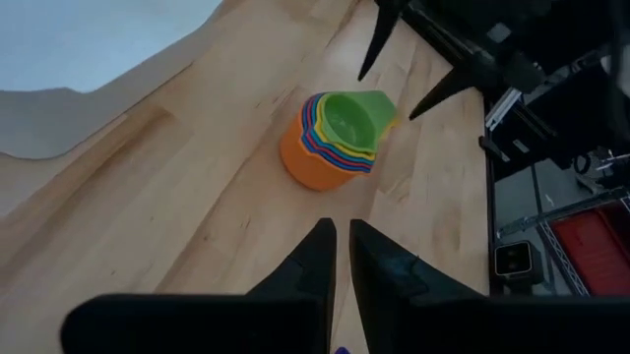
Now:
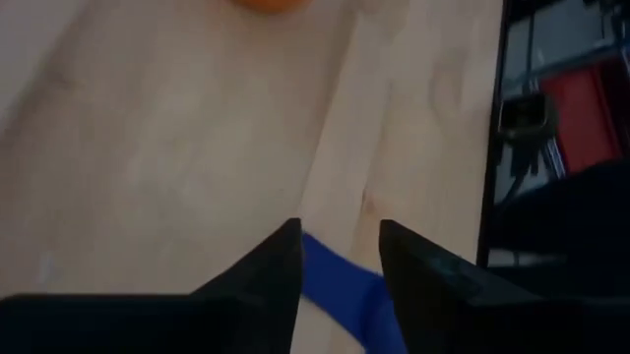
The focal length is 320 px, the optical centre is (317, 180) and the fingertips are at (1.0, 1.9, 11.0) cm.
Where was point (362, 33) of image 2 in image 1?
[379, 203]
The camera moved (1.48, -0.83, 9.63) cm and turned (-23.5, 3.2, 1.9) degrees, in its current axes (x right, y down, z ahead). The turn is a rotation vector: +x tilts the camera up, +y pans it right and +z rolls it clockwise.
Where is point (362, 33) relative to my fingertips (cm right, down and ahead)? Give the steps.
In image 1: (379, 203)
Lens distortion: small
Without the rotation = (379, 203) rotated by (23.5, -3.2, -1.9) degrees = (362, 66)
Shift in y = 66 - 33 = 33 px
Pixels from centre = 66 - 180 = -114 px
Depth = (focal length · move down - pixels from centre · move ahead) / shift = (320 · (-0.83) - (-114) · 9.63) / 33 = (-265.6 - (-1097.82)) / 33 = 832.22 / 33 = 25.2 cm
Right of the camera = (x - centre x) · depth / focal length = (362 - 317) · 25.2 / 320 = 3.5 cm
Down from the camera = (y - centre y) · depth / focal length = (33 - 180) · 25.2 / 320 = -11.6 cm
From the fingertips = (right, down, depth) - fingertips = (3.5, -11.6, 25.2) - (1.0, 1.9, 11.0) = (2.5, -13.5, 14.2) cm
Between the fingers? no
